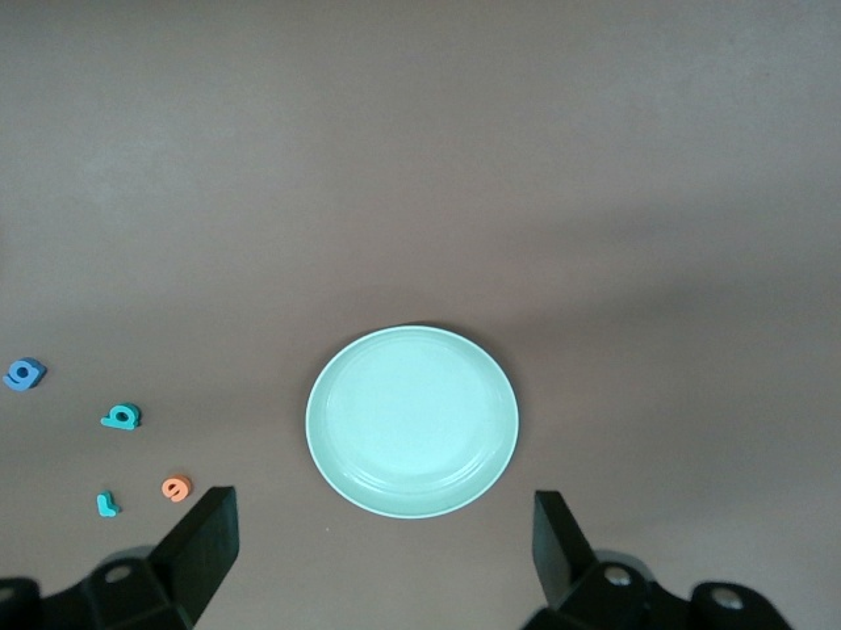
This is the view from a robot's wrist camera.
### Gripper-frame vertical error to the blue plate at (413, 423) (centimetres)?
down 8.3

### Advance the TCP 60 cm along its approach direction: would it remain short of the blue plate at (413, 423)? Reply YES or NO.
NO

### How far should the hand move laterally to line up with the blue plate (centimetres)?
right 0.4

